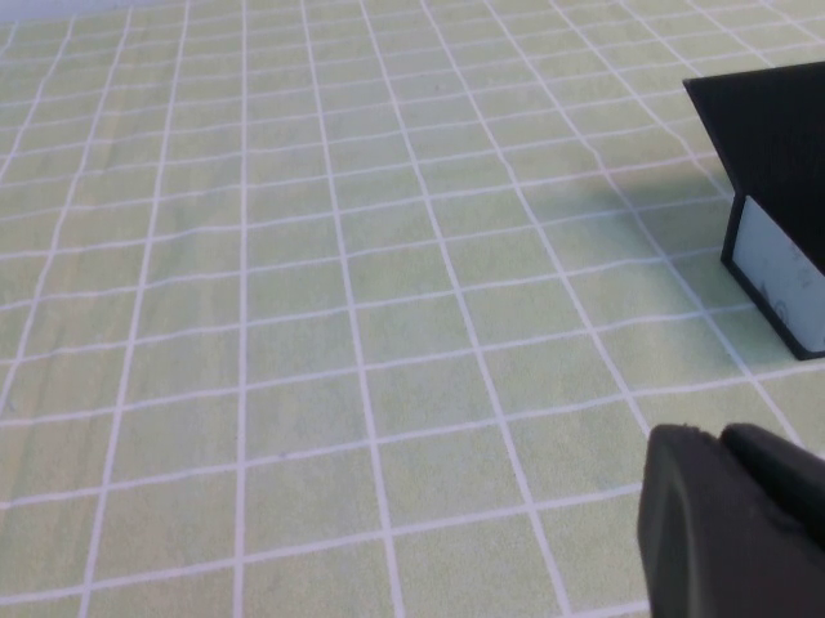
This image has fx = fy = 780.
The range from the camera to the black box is 32.5 centimeters.
